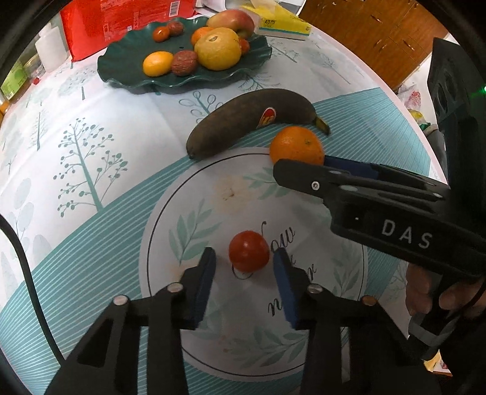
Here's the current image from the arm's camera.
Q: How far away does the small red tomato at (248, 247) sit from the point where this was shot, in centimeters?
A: 11.3 centimeters
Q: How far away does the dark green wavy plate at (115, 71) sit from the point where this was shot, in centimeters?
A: 13.9 centimeters
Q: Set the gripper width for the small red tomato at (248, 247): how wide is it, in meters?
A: 0.026 meters
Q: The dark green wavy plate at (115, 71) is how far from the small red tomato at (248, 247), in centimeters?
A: 24.1 centimeters
